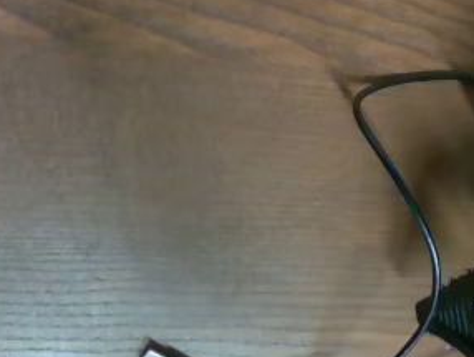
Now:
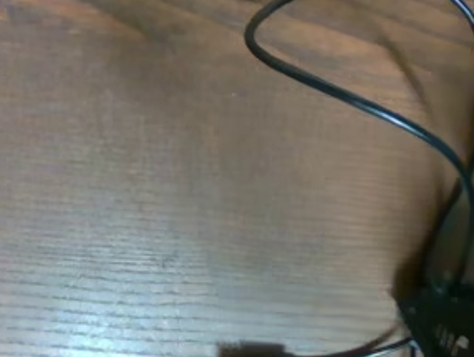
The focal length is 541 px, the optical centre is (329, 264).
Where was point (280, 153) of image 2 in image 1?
[194, 141]
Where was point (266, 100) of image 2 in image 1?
[176, 92]
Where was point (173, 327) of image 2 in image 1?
[101, 313]
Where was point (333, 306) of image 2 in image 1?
[257, 283]
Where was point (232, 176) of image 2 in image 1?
[149, 165]
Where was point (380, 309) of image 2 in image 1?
[304, 284]
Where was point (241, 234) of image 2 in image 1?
[161, 220]
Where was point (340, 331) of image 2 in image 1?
[265, 307]
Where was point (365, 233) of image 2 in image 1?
[281, 213]
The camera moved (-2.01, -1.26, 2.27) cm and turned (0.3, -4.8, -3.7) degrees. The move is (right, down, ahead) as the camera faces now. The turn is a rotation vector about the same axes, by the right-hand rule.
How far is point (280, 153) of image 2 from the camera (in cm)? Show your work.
In image 1: (194, 141)
Lens distortion: small
With the camera's turn undone = (194, 141) rotated by (-0.3, 4.8, 3.7) degrees = (249, 139)
Shift in x = 249 - 280 = -31 px
Pixels from centre = 249 - 329 = -80 px
Depth = (focal length * move right - pixels from centre * move ahead) / shift = (541 * (-2.01) - (-80) * 2.27) / (-31) = (-1087.41 - (-181.6)) / (-31) = -905.81 / (-31) = 29.2 cm
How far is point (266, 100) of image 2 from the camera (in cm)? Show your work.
In image 1: (176, 92)
Lens distortion: small
With the camera's turn undone = (176, 92) rotated by (-0.3, 4.8, 3.7) degrees = (235, 90)
Shift in x = 235 - 266 = -31 px
Pixels from centre = 235 - 329 = -94 px
Depth = (focal length * move right - pixels from centre * move ahead) / shift = (541 * (-2.01) - (-94) * 2.27) / (-31) = (-1087.41 - (-213.38)) / (-31) = -874.03 / (-31) = 28.2 cm
